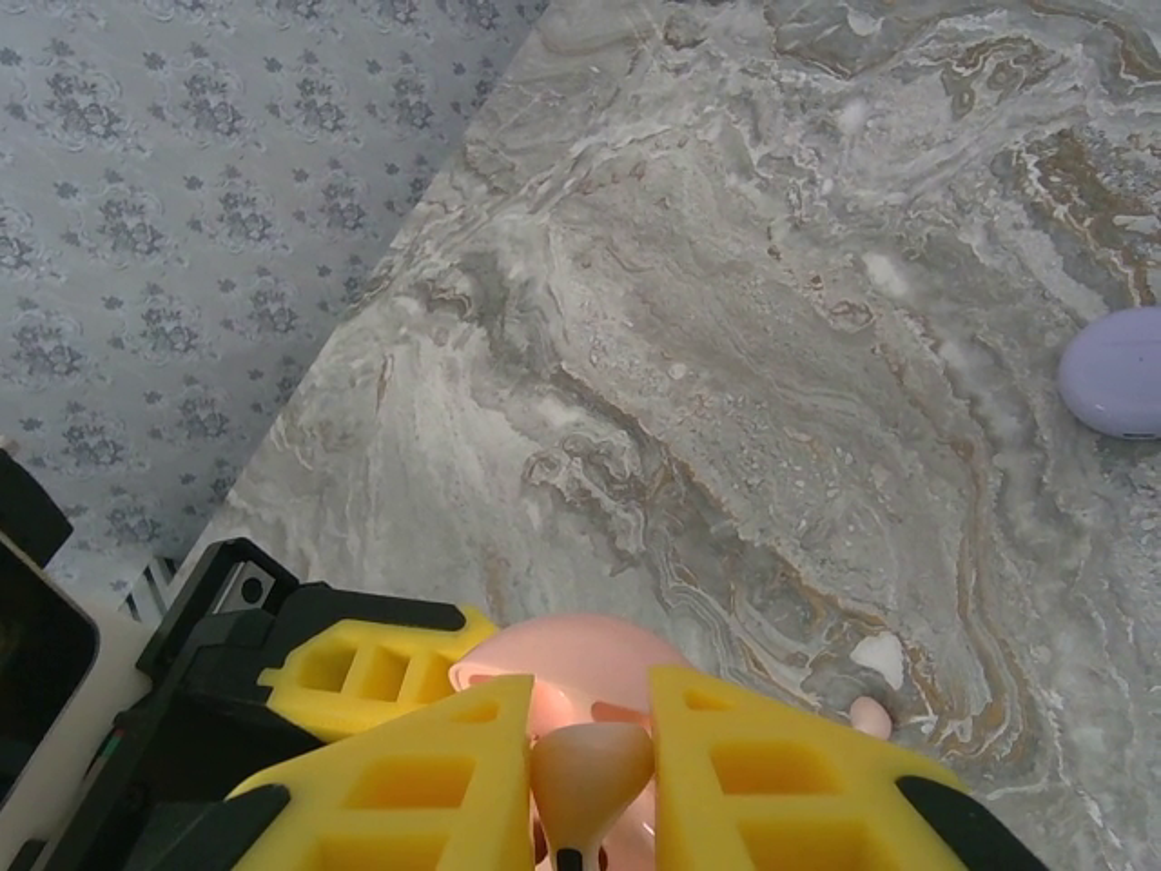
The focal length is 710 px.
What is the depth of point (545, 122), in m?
0.569
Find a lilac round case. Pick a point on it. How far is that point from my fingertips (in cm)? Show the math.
Where the fingertips would meet: at (590, 704), depth: about 9.3 cm
Lilac round case: at (1111, 367), depth: about 25.4 cm
Ahead = object depth - fingertip depth = 25.4 - 9.3 = 16.1 cm
Right of the fingertips: about 19.0 cm
Down from the fingertips: about -6.0 cm
Total distance = sqrt(ahead^2 + right^2 + down^2) = sqrt(16.1^2 + 19.0^2 + (-6.0)^2) = 25.6 cm
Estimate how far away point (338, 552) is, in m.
0.501
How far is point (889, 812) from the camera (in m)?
0.058
